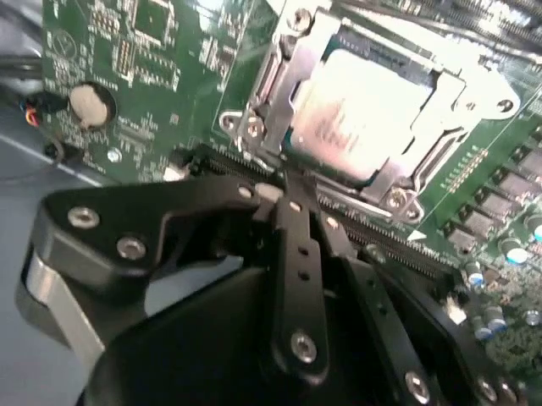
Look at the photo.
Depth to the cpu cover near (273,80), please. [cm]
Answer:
It's 13.3 centimetres away.
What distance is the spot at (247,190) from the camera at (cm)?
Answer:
Roughly 11.2 centimetres.
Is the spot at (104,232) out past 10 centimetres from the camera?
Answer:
No.
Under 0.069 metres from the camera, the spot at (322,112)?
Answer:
No.
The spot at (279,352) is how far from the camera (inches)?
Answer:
That's 2.3 inches.
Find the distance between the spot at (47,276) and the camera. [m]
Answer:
Roughly 0.069 metres.
